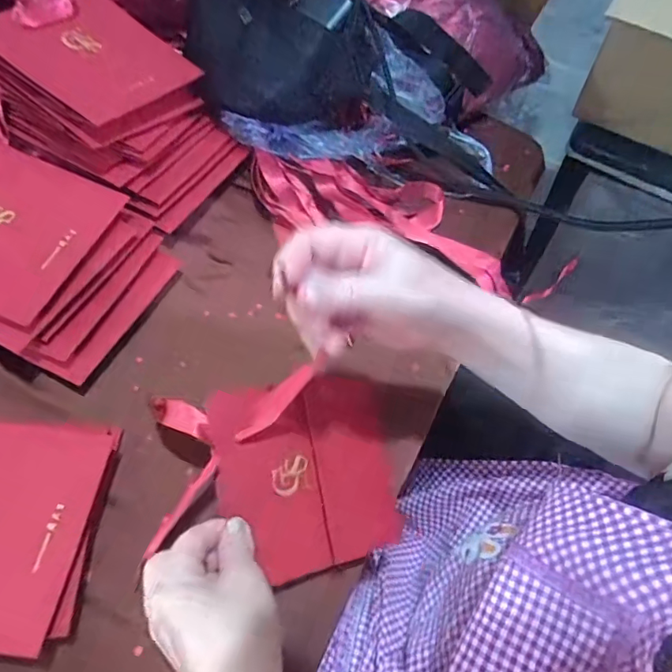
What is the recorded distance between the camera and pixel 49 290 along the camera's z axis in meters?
0.435

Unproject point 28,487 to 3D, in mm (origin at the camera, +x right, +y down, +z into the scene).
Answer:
(-217, 107, 378)

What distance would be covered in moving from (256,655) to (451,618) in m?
0.148

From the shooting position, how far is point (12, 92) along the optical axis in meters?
0.475

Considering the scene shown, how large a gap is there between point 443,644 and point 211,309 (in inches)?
13.05

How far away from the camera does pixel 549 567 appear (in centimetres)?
27.6

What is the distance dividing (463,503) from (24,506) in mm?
350

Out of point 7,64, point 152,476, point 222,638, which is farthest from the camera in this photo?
point 7,64

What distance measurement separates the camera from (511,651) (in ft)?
0.894

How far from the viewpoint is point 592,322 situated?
1.031m

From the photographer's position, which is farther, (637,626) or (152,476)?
(152,476)

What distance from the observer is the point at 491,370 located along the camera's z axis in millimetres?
354

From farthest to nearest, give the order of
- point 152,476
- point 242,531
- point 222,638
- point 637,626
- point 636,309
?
point 636,309
point 152,476
point 242,531
point 222,638
point 637,626

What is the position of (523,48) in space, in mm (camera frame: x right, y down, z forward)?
(242, -370, 628)

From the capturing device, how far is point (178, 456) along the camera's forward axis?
41.6 centimetres

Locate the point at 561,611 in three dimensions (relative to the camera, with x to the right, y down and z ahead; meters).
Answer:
(0.121, 0.147, 0.264)

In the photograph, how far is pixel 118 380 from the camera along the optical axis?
17.67 inches

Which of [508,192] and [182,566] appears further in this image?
[508,192]

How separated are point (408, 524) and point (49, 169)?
0.457m

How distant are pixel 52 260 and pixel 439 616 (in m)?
0.420

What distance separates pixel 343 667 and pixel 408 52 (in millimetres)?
562

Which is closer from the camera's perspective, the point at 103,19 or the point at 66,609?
the point at 66,609

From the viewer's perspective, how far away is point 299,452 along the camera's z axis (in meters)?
0.396
